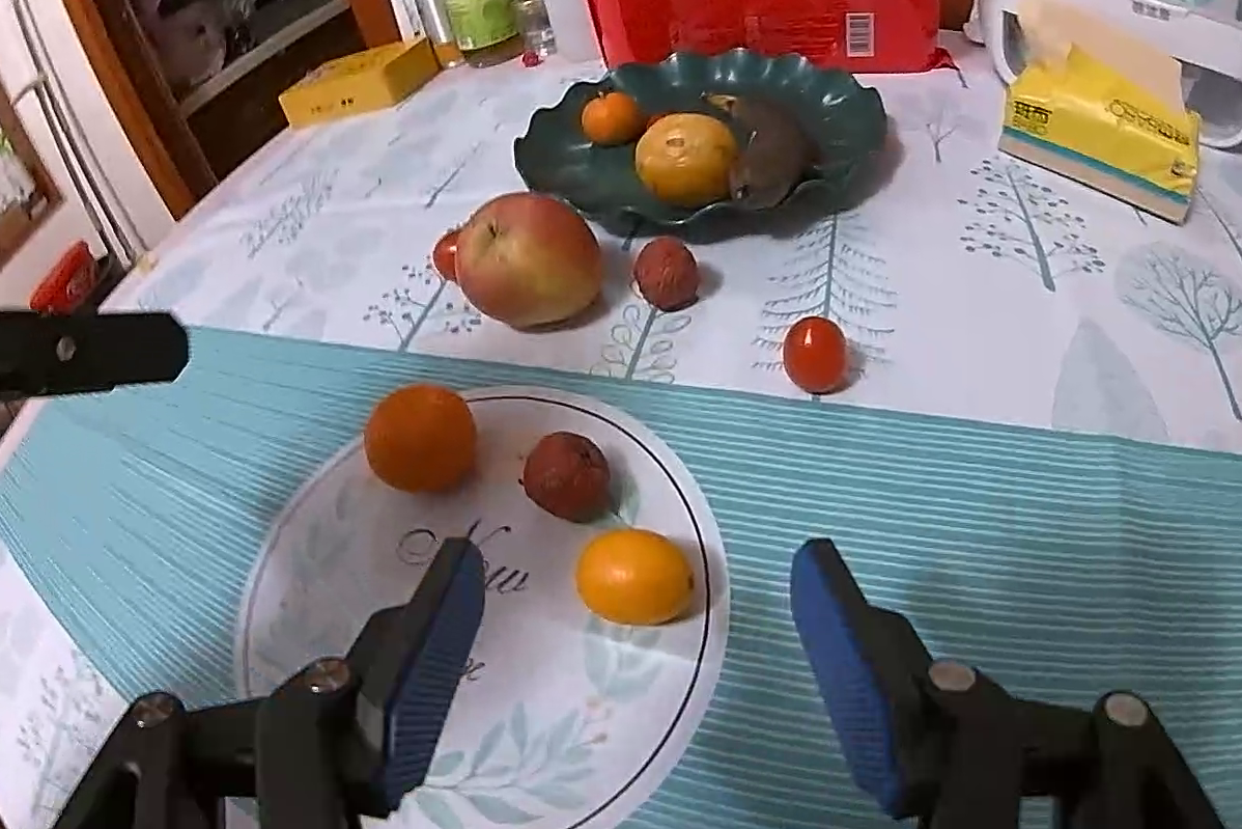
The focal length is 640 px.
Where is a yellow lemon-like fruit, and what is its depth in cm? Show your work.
Pixel: (631, 576)
Opposite edges: (575, 577), (693, 577)
Size in the image = 693 − 575 = 118 px
Actual size ≈ 3.6 cm
Depth = focal length × actual size ÷ size in the image = 640 × 3.6 ÷ 118 = 19.5 cm
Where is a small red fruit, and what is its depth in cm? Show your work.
Pixel: (816, 347)
Opposite edges: (815, 316), (815, 393)
Size in the image = 393 − 316 = 77 px
Actual size ≈ 3.0 cm
Depth = focal length × actual size ÷ size in the image = 640 × 3.0 ÷ 77 = 24.9 cm
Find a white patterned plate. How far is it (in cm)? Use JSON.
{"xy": [573, 712], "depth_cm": 18.5}
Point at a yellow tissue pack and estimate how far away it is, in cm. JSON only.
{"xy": [1075, 117], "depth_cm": 29.4}
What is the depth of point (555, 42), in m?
0.612
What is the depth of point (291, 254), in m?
0.427
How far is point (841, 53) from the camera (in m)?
0.446
